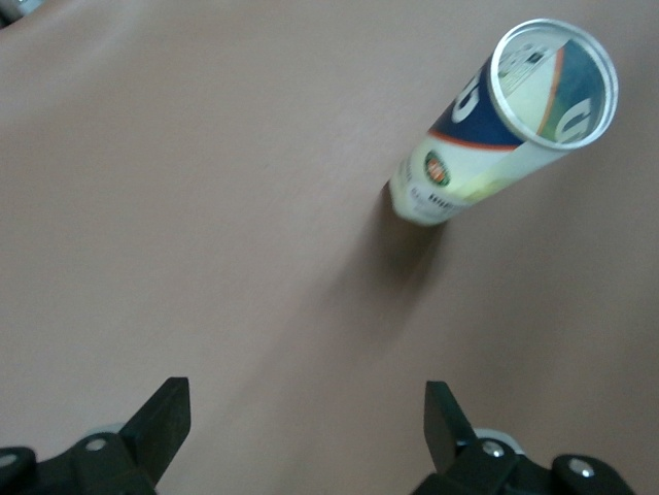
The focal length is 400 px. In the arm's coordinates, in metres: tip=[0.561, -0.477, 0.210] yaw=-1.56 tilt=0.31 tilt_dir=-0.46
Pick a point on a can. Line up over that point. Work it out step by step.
Can: pixel (541, 100)
Going straight down, the gripper lands at: (290, 361)
Error right in the picture ≈ 0.166 m
Error up in the picture ≈ 0.180 m
Picture right, in the arm's axes = (cos(yaw), sin(yaw)) = (cos(-1.56), sin(-1.56)) = (0.011, -1.000)
Picture up, in the arm's axes = (-sin(yaw), cos(yaw)) = (1.000, 0.011)
Move = error right * picture right + error up * picture up = 0.166 * (0.011, -1.000) + 0.180 * (1.000, 0.011) = (0.182, -0.164) m
Goal = tip + move = (0.561, -0.477) + (0.182, -0.164) = (0.743, -0.641) m
Distance to move = sqrt(0.182^2 + (-0.164)^2) = 0.245 m
Lined up before the move (within 0.02 m)? 0.245 >= 0.02, so no
